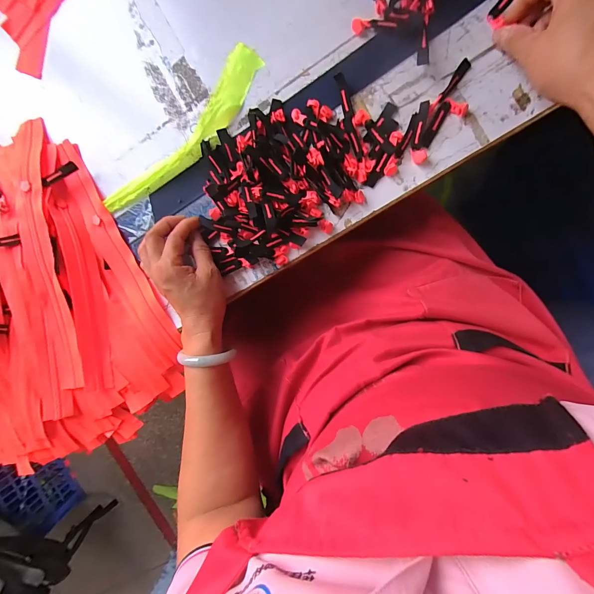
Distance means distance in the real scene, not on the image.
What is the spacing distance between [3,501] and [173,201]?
1369 millimetres

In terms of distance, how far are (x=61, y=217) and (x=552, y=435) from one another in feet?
1.655

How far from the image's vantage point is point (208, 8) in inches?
13.49

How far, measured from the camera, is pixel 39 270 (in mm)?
363

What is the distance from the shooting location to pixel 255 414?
41.7cm

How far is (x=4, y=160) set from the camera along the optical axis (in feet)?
1.184

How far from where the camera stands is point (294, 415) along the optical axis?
363 mm

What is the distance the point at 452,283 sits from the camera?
364 mm

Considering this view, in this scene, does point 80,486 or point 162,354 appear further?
point 80,486

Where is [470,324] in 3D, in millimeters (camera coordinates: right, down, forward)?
(196, 31, 337)

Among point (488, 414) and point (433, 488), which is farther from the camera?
point (488, 414)

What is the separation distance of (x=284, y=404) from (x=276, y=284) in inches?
8.13

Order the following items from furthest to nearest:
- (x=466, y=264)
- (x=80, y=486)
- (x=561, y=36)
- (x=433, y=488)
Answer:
(x=80, y=486)
(x=466, y=264)
(x=561, y=36)
(x=433, y=488)

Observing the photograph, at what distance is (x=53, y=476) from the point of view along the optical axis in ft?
3.915

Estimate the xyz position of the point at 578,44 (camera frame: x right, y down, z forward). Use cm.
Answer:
(22.5, -20.2, 23.9)

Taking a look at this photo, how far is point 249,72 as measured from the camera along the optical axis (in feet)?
1.126

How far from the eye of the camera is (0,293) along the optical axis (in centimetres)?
36.8

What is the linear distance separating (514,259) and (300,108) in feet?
1.984

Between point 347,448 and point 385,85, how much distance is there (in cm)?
37.5

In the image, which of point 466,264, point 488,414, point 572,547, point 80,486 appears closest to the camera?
point 572,547

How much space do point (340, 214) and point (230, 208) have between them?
0.428ft

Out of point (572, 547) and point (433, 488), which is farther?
point (433, 488)

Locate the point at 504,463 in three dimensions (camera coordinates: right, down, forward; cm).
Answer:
(11.2, 9.0, 16.1)
